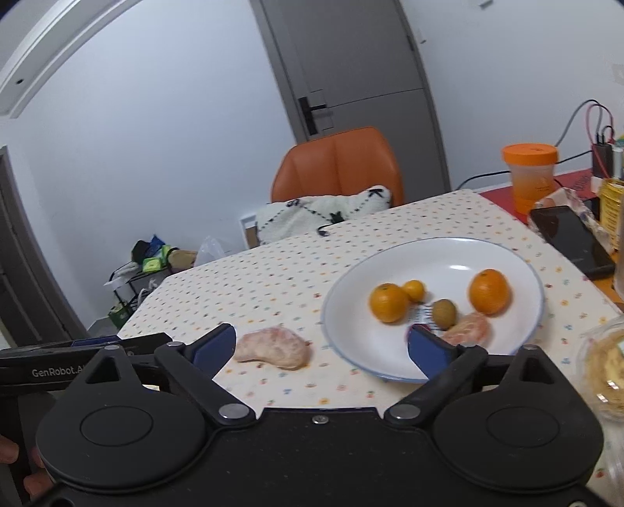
(1) From the surface at (155,201), how far is the surface at (211,217)?
Solution: Around 43.7 cm, point to point.
(2) What distance separates the surface at (155,201) from the camera?
Solution: The camera is 176.0 cm from the surface at (155,201).
(3) How much distance separates the camera from the surface at (211,217)?
Solution: 182.4 cm from the camera.
(4) Of the surface at (96,223) and the surface at (507,158), which is a longer way from the camera?
Solution: It would be the surface at (96,223).
(5) I want the one farther from the camera, the surface at (427,218) or the surface at (413,431).
Solution: Looks like the surface at (427,218).
(6) camera to the surface at (519,105) distance pls
Solution: It's about 78.5 cm away.
